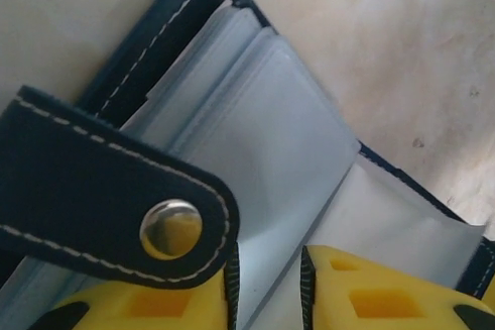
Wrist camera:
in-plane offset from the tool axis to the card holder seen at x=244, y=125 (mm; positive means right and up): (-6, 32)
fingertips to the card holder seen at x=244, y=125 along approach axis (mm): 9
